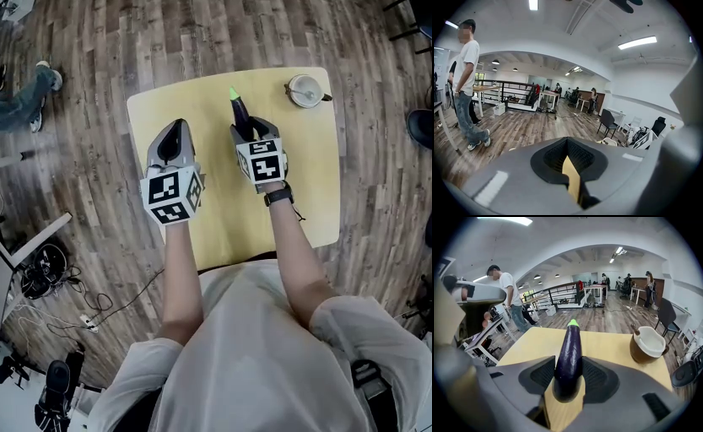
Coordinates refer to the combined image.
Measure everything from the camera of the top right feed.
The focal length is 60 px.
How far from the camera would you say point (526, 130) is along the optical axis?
125.8 centimetres

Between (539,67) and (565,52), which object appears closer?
(565,52)

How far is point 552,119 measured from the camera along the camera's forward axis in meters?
2.09

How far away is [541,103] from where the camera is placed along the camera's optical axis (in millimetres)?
3755

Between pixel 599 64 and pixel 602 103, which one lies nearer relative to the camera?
pixel 599 64

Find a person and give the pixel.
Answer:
(466,83)

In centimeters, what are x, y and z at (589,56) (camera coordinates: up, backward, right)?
(228.4, -233.2, 100.0)

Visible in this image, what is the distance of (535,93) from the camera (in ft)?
8.56

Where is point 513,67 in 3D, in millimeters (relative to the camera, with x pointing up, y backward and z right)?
(3378, -3962, -4598)

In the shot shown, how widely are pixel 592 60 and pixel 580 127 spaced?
2.92m

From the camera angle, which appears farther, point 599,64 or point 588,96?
point 588,96

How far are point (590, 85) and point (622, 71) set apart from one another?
277.2 centimetres

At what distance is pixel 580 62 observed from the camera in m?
2.30

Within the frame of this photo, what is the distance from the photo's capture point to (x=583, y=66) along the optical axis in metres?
2.39

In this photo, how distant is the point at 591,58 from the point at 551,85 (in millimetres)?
4044

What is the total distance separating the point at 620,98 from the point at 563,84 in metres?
4.50

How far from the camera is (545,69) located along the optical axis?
15.784ft

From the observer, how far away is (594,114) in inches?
157.49
